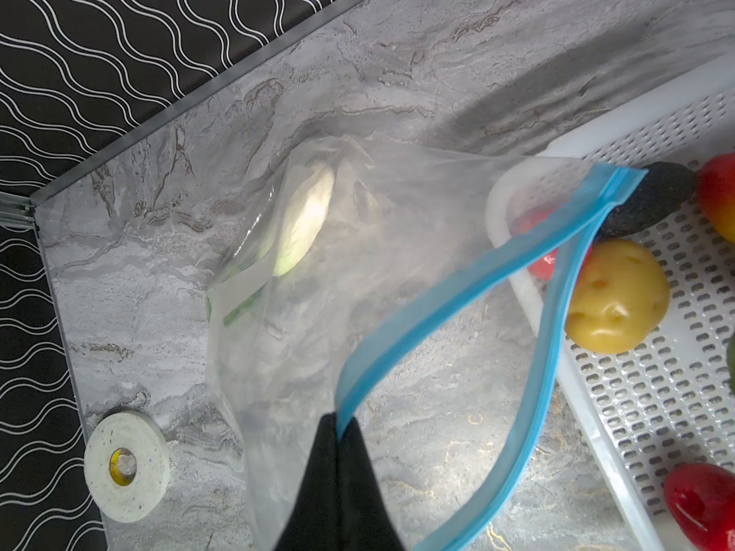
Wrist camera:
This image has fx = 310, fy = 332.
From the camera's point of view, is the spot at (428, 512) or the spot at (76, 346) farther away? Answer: The spot at (76, 346).
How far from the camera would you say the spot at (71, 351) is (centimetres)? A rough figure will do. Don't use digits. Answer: Forty centimetres.
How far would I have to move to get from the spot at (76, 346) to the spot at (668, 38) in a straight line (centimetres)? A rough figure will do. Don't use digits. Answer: Seventy-six centimetres.
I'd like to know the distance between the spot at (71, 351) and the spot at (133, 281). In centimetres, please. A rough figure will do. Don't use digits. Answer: Thirteen centimetres.
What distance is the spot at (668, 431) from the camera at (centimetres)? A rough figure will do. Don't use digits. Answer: Thirty-one centimetres.
